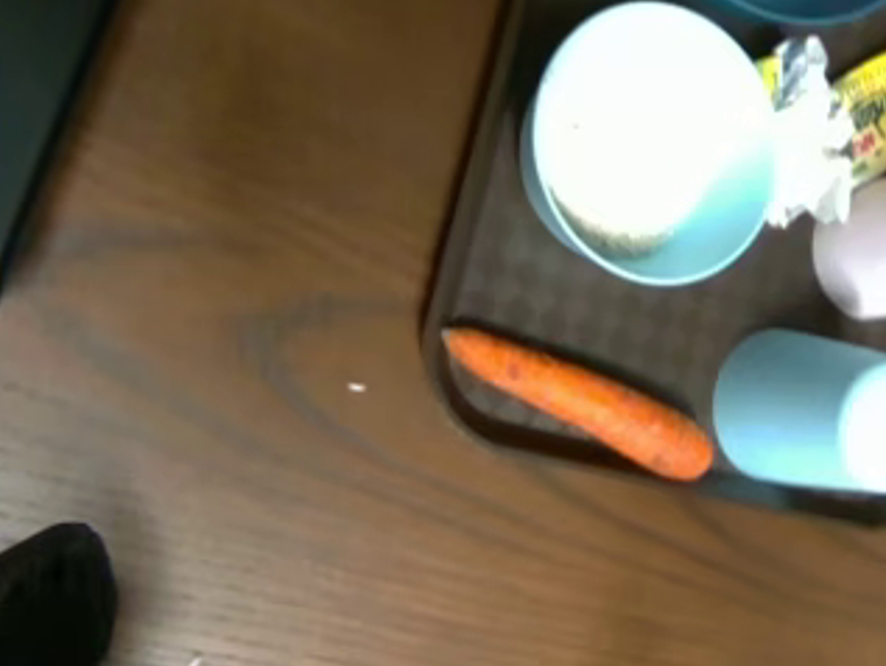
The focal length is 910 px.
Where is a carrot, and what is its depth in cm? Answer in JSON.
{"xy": [577, 404], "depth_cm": 38.7}
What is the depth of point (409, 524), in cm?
38.1
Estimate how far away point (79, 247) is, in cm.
33.6
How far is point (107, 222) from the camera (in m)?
0.34
